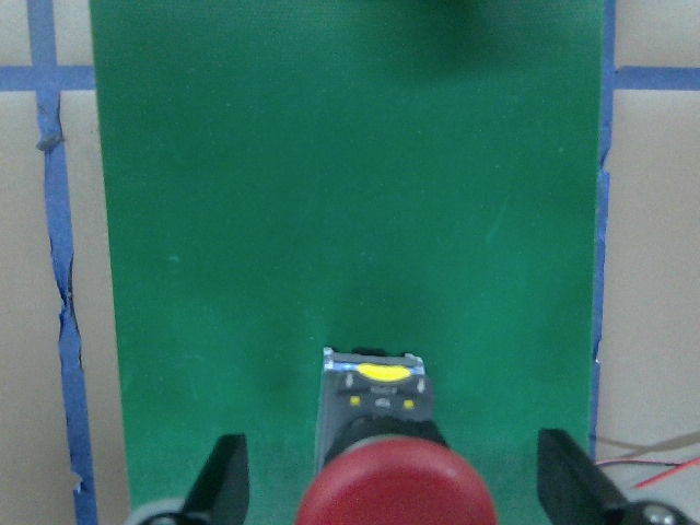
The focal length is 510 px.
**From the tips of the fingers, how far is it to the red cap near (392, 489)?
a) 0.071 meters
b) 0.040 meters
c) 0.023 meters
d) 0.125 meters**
b)

